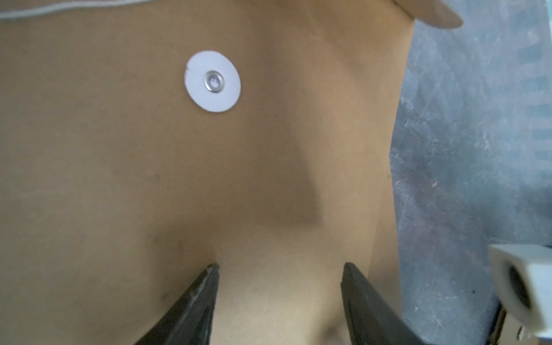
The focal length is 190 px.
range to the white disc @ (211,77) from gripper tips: 94 millimeters
